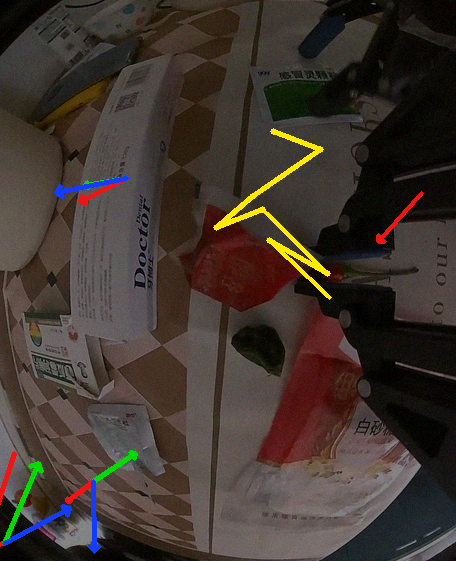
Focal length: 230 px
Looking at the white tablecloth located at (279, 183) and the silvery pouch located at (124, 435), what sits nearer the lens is the white tablecloth.
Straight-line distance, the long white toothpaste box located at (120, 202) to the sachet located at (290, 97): 0.14 metres.
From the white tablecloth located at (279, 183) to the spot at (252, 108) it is 0.07 metres.
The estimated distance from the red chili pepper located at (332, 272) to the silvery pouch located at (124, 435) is 0.22 metres.
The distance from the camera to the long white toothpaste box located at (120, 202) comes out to 0.11 metres.
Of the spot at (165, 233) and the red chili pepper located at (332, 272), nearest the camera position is the red chili pepper located at (332, 272).
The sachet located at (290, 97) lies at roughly 0.12 metres from the camera.
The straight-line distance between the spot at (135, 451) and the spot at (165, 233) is 0.20 metres.
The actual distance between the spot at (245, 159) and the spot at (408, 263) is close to 0.13 metres.
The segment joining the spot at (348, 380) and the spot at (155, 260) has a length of 0.15 metres.
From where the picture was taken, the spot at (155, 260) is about 0.14 metres away.
